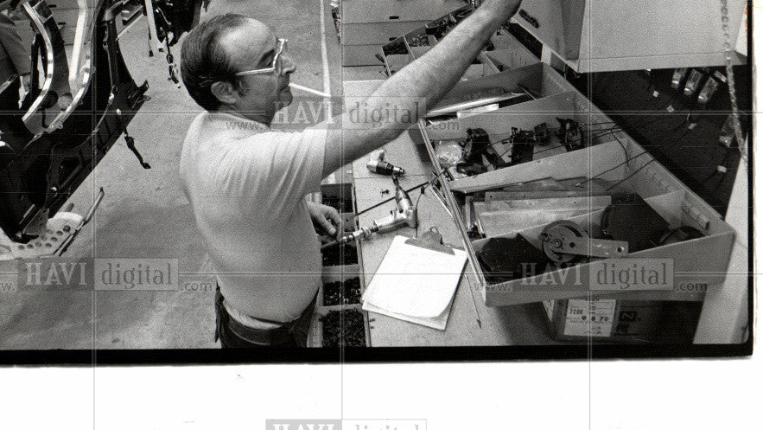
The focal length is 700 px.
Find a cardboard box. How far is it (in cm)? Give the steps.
Position in the image: (622, 321)
Opposite edges: (548, 319), (696, 323)
Size in pixels = √((696 − 548)² + (323 − 319)²) = 148 px
Real size ≈ 34.7 cm
Depth = focal length × real size / size in pixels = 700 × 34.7 / 148 = 164.1 cm
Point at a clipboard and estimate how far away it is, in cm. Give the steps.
Position in the image: (416, 280)
Opposite edges: (376, 312), (460, 249)
Size in pixels = √((460 − 376)² + (312 − 249)²) = 105 px
Real size ≈ 27.6 cm
Depth = focal length × real size / size in pixels = 700 × 27.6 / 105 = 184.0 cm
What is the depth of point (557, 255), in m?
1.625
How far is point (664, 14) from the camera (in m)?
1.328
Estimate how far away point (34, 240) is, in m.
2.349
